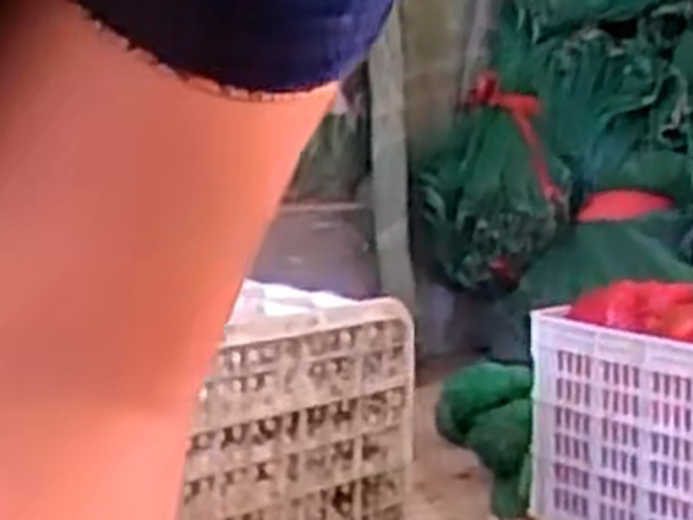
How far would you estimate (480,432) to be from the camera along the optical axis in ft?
6.17

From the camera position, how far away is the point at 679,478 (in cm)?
156.0

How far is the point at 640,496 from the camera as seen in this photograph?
1.60 metres

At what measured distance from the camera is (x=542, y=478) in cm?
176.5

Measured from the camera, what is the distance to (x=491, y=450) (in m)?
1.87

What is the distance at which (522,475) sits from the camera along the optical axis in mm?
1800

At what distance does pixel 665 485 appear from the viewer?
1.58m

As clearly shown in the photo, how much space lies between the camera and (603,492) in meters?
1.66
